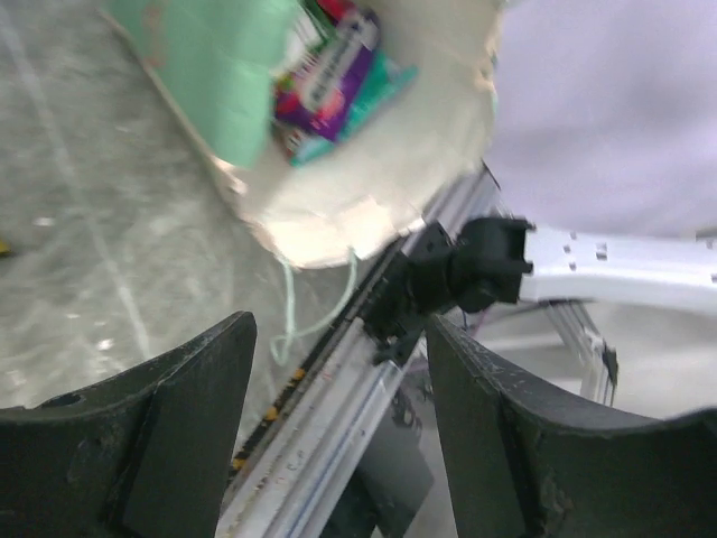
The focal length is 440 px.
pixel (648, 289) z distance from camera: 38.6 centimetres
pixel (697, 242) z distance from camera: 38.3 centimetres
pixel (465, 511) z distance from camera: 10.1 centimetres
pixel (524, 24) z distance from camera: 55.1 centimetres
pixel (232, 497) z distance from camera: 34.6 centimetres
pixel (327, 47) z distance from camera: 37.6 centimetres
